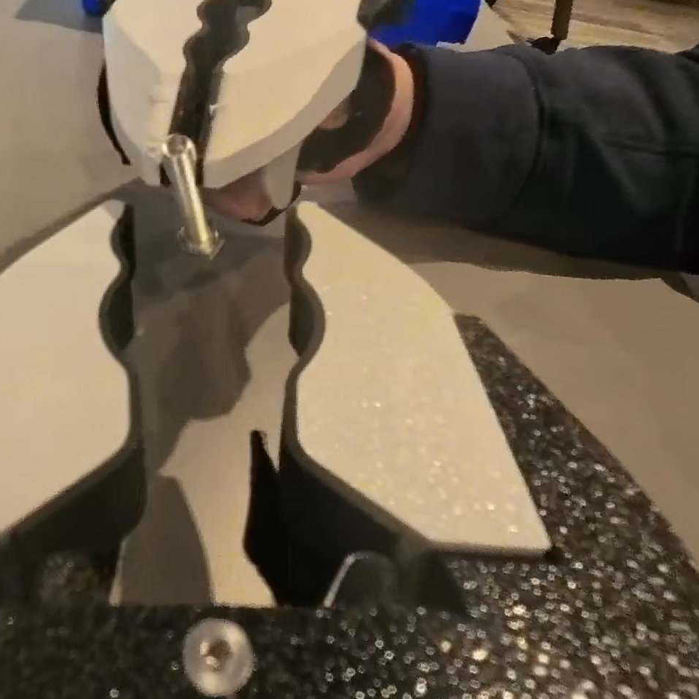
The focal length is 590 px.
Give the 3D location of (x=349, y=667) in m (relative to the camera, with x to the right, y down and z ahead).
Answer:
(-0.001, 0.026, 0.056)

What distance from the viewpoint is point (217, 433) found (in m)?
0.196

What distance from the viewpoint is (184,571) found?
6.55 inches

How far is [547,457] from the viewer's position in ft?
0.271

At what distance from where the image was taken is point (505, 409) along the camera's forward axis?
8.7 centimetres

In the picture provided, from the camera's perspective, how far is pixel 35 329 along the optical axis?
8.2 centimetres

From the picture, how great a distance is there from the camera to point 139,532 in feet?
0.550

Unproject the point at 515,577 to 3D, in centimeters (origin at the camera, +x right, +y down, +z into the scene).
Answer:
(1.5, 2.2, 7.0)

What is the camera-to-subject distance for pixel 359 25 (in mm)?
128

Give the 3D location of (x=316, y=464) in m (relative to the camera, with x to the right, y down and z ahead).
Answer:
(-0.005, 0.013, 0.075)

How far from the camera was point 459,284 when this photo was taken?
0.944ft

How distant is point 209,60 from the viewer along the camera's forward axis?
0.127 m
